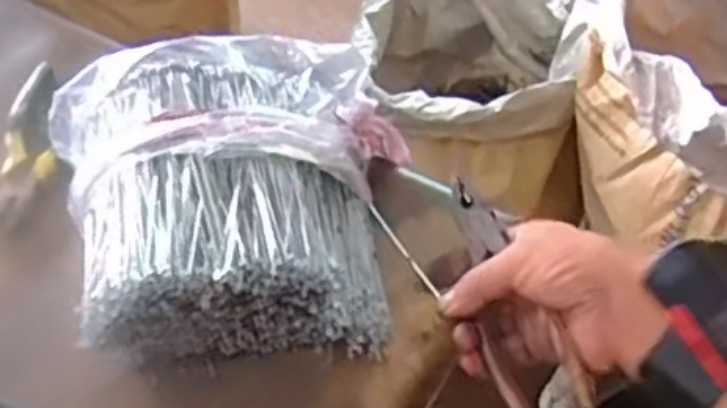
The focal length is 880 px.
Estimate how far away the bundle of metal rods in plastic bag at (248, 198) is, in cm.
55.1
